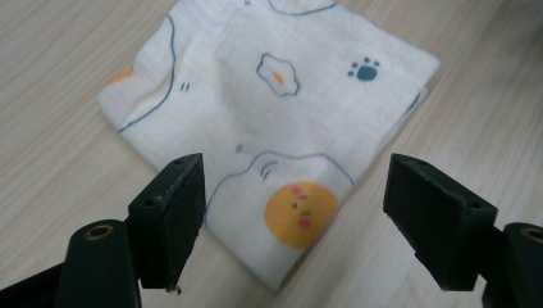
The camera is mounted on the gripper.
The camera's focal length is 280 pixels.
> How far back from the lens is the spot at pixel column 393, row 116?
~15.2 cm
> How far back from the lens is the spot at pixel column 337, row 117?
~15.3 cm
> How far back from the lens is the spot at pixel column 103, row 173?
~15.7 cm
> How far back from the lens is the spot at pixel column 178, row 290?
~13.5 cm
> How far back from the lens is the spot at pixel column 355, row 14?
~17.3 cm
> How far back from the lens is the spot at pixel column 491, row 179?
~14.8 cm
